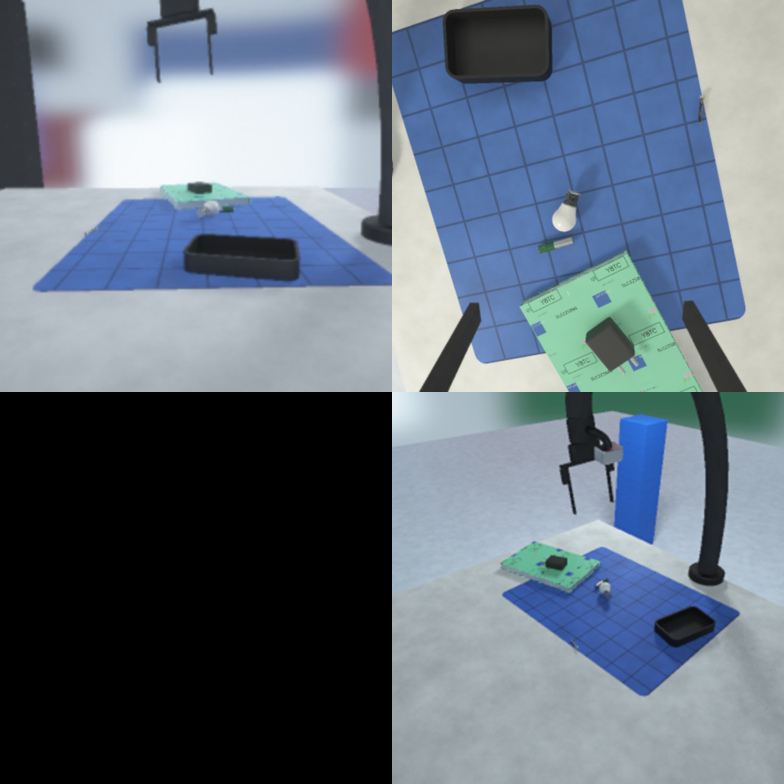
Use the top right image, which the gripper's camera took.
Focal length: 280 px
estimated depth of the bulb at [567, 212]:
32.2 cm.
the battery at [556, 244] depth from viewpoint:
34.2 cm.
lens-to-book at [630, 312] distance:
34.1 cm.
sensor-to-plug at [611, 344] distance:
32.6 cm.
